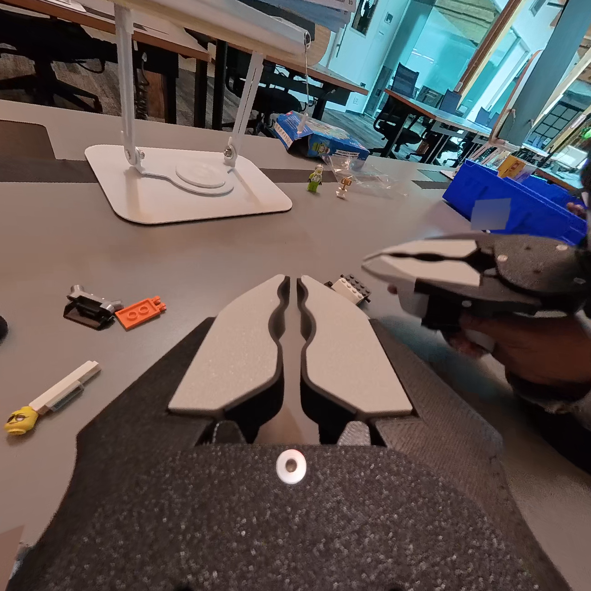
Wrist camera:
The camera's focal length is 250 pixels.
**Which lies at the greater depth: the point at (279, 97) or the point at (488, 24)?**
The point at (488, 24).

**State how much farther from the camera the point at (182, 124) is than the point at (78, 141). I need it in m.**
About 1.931 meters.

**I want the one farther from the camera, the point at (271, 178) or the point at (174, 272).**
The point at (271, 178).

